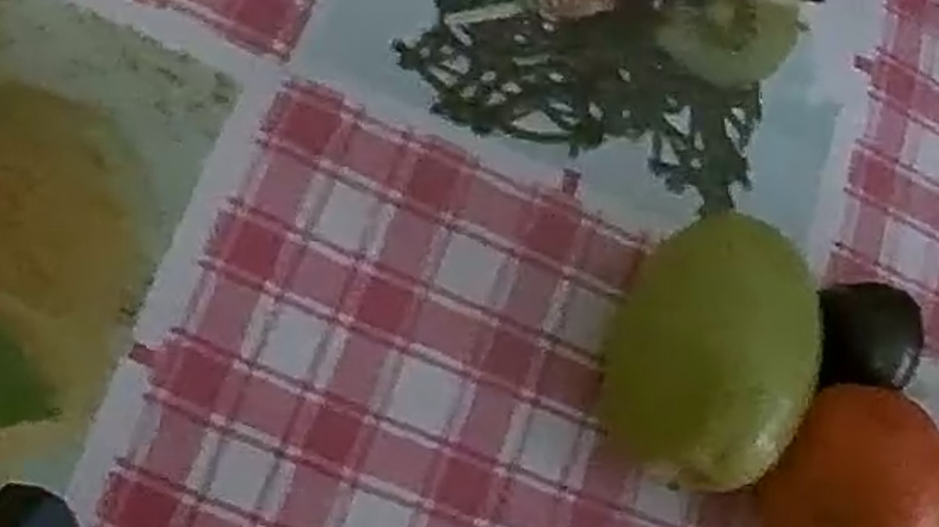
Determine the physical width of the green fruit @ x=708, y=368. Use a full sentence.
Side to side, the width of the green fruit @ x=708, y=368 is about 3.8 centimetres.
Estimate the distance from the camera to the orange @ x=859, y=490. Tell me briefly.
The orange @ x=859, y=490 lies at roughly 17.7 centimetres from the camera.
